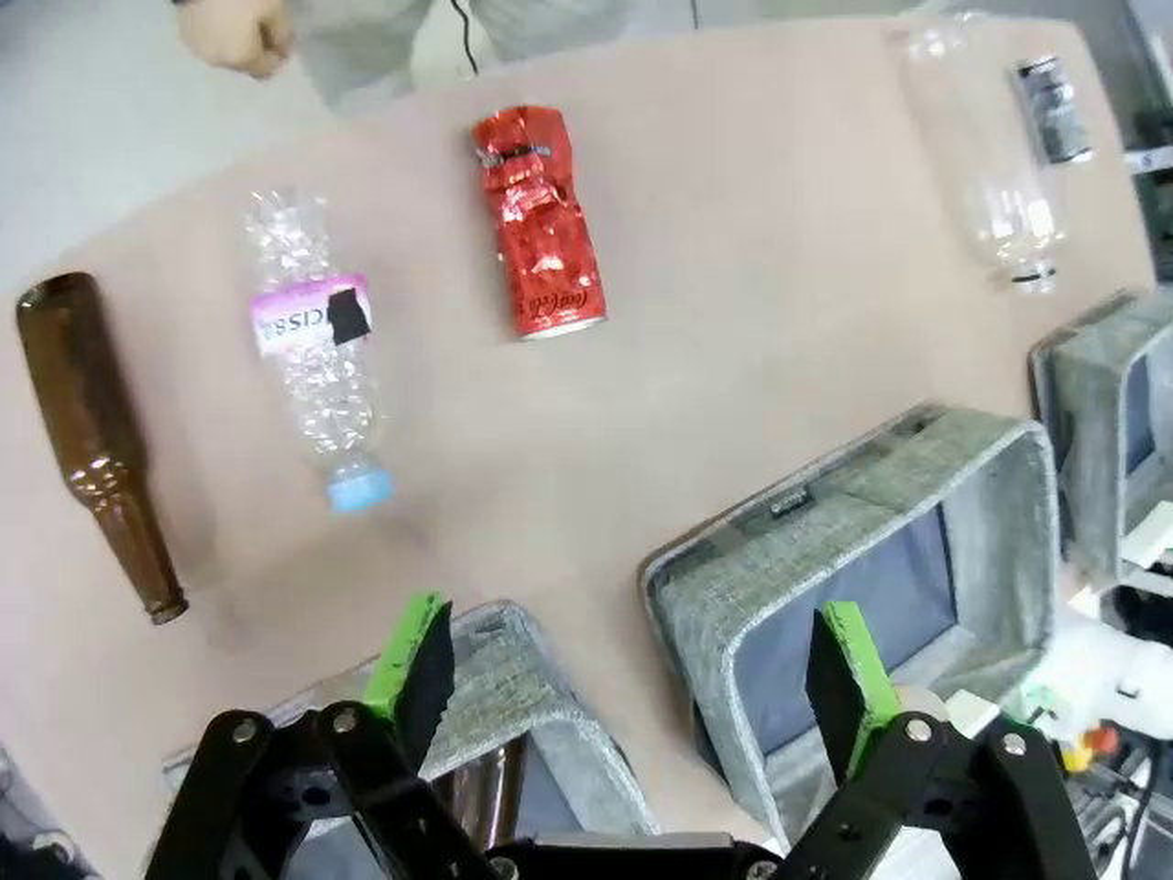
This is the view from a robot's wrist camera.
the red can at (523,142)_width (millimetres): 45
